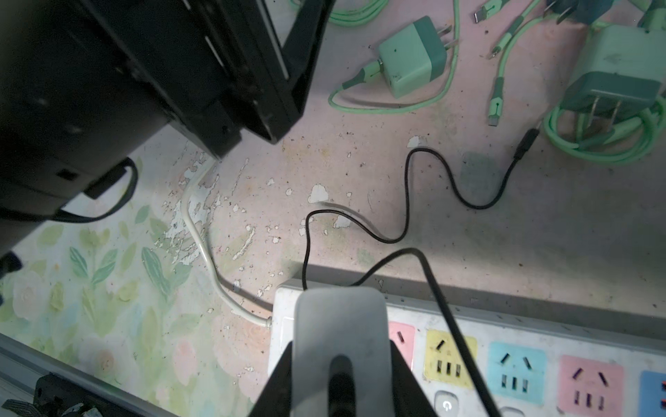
Tell me the distance from the viewpoint to the table at pixel x=360, y=162. I need it in cm. Tell me briefly.
Answer:
Approximately 22.4 cm.
Tell me the distance from the viewpoint to the spot at x=158, y=343. I need it in cm. Tell me briefly.
Answer:
Approximately 27.0 cm.
Tell me the distance from the viewpoint to the spot at x=286, y=377. I need it in cm. Tell me briefly.
Answer:
Approximately 7.4 cm.
Tell me the distance from the viewpoint to the plug at pixel x=339, y=325. I need it in cm. Tell me briefly.
Answer:
Approximately 7.6 cm.
Tell me the distance from the viewpoint to the spot at x=157, y=234. I need it in cm. Tell me briefly.
Answer:
Approximately 27.9 cm.
Tell me the distance from the viewpoint to the power strip at pixel x=522, y=321. I need it in cm. Tell me briefly.
Answer:
Approximately 17.2 cm.
Estimate depth: the pink socket at pixel x=400, y=335. I need it in cm. Tell me briefly.
Answer:
About 17.9 cm from the camera.
